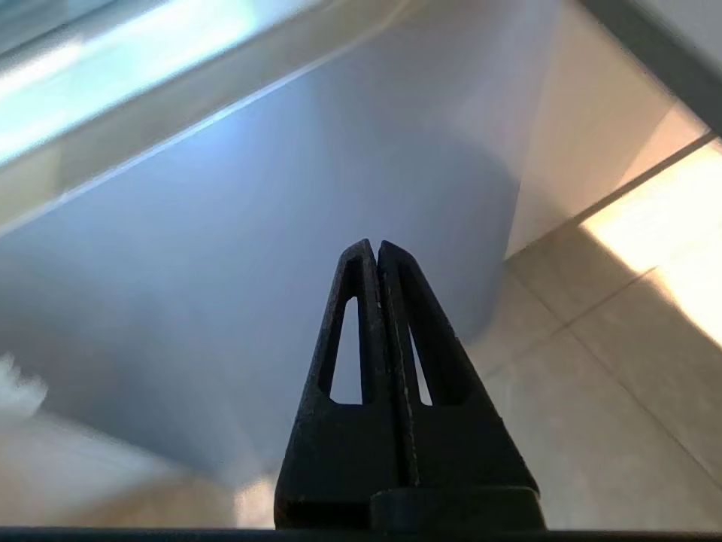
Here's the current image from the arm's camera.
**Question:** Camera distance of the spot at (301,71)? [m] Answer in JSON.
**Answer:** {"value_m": 0.365}

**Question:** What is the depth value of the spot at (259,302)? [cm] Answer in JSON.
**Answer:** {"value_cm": 53.6}

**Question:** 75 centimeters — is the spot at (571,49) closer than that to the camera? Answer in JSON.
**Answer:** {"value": true}

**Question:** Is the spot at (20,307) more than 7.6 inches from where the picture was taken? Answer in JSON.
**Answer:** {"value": true}

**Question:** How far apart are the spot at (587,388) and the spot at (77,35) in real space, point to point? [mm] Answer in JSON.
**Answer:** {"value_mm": 1046}

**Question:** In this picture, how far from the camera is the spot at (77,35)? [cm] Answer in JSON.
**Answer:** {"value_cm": 33.4}

